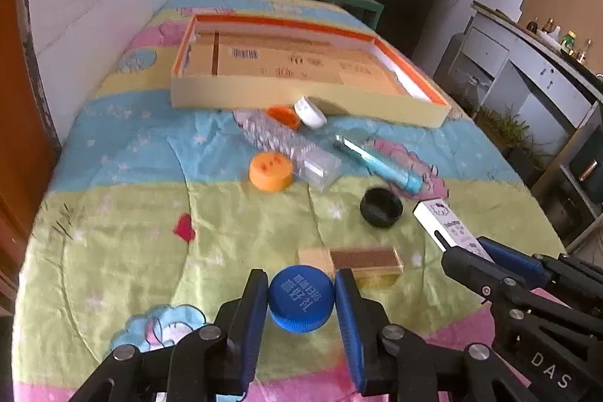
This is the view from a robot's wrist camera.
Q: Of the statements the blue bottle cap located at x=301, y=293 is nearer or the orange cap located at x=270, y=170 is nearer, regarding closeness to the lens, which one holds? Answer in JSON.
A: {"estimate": "the blue bottle cap is nearer"}
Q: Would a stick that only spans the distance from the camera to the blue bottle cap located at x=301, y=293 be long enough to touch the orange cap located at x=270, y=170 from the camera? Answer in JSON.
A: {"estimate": "no"}
